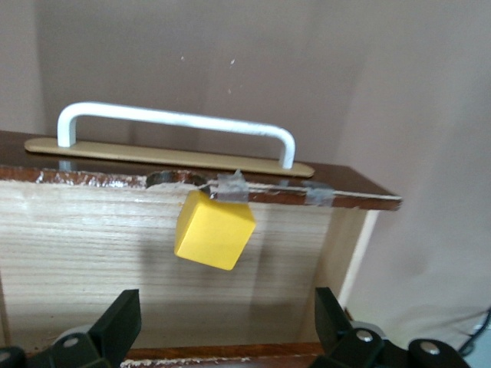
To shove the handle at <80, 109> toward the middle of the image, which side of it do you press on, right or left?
left
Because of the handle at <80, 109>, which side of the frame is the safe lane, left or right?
right
